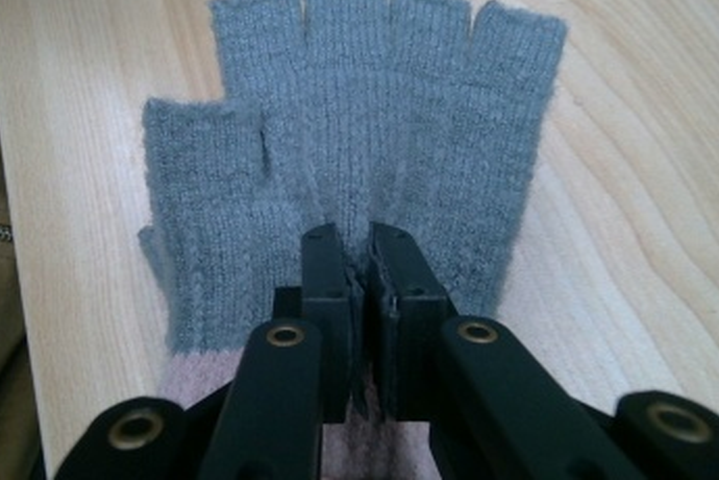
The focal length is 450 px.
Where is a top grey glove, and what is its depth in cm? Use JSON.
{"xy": [363, 136], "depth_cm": 9.6}
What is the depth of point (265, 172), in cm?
9.6
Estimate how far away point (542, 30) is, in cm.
9.9
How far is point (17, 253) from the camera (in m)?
0.175
